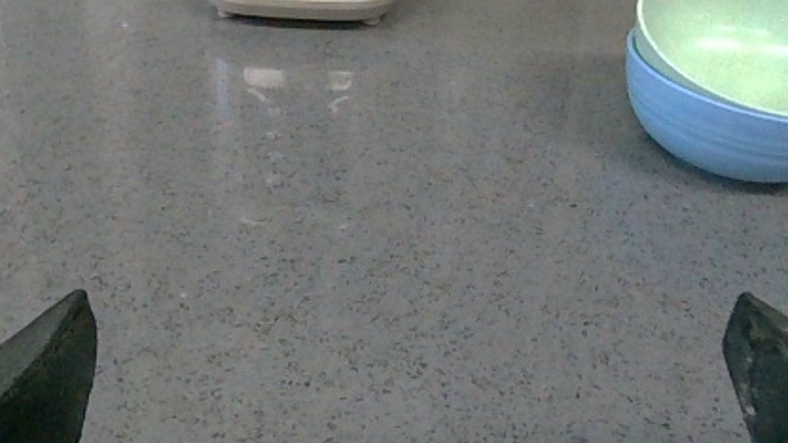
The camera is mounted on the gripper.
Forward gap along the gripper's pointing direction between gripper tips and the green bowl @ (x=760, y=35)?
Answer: The green bowl @ (x=760, y=35): 13.4 in.
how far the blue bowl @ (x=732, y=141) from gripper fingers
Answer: Close to 12.7 in.
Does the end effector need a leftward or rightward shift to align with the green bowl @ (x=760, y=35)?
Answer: For the green bowl @ (x=760, y=35), it's right.
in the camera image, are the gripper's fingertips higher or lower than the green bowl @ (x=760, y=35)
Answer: In the camera image, the gripper's fingertips appear lower than the green bowl @ (x=760, y=35).
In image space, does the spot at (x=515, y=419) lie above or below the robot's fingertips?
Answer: The spot at (x=515, y=419) appears below the robot's fingertips in the image.
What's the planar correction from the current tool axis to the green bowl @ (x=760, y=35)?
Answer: Go 9.5 in to the right and 3.4 in down.
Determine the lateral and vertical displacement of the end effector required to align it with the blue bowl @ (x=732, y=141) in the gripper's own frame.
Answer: The alignment correction needed for the blue bowl @ (x=732, y=141) in the gripper frame is 7.3 in to the right and 4.1 in down.
